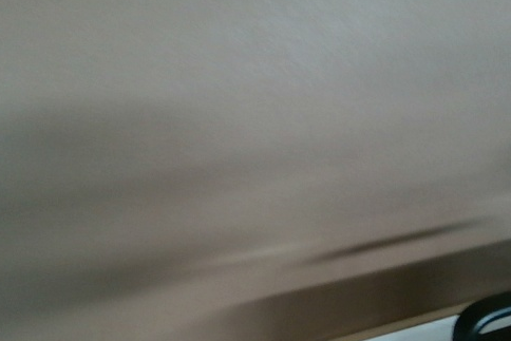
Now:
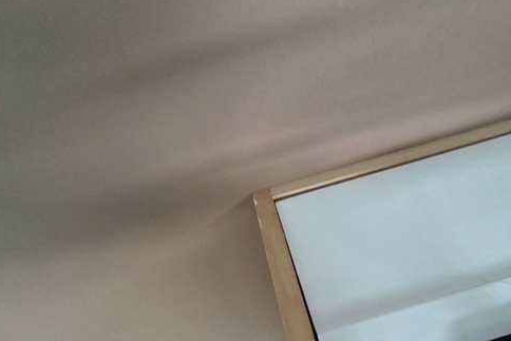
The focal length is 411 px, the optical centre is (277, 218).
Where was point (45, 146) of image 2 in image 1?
[139, 318]
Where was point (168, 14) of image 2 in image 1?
[233, 248]
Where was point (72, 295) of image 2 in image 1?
out of view
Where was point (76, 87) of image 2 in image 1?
[170, 284]
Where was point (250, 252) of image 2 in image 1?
out of view
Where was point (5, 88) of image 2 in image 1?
[129, 283]
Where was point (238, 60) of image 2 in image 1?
[268, 273]
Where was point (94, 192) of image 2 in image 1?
out of view
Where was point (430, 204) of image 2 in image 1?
out of view
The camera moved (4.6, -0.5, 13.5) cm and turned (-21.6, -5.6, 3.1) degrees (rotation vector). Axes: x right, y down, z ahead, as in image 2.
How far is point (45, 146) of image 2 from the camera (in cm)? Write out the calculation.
Match in image 1: (139, 318)
Lens distortion: small
With the camera's turn undone = (139, 318) rotated by (21.6, 5.6, -3.1) degrees = (186, 166)
Shift in x = 186 − 45 = 141 px
Pixels from centre = 186 − 277 = -91 px
Depth = (focal length × move right − pixels from centre × move ahead) ÷ shift = (411 × 4.6 − (-91) × 13.5) ÷ 141 = (1890.6 − (-1228.5)) ÷ 141 = 3119.1 ÷ 141 = 22.1 cm
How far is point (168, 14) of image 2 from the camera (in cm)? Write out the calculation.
Match in image 1: (233, 248)
Lens distortion: small
With the camera's turn undone = (233, 248) rotated by (21.6, 5.6, -3.1) degrees = (270, 91)
Shift in x = 270 − 168 = 102 px
Pixels from centre = 270 − 277 = -7 px
Depth = (focal length × move right − pixels from centre × move ahead) ÷ shift = (411 × 4.6 − (-7) × 13.5) ÷ 102 = (1890.6 − (-94.5)) ÷ 102 = 1985.1 ÷ 102 = 19.5 cm
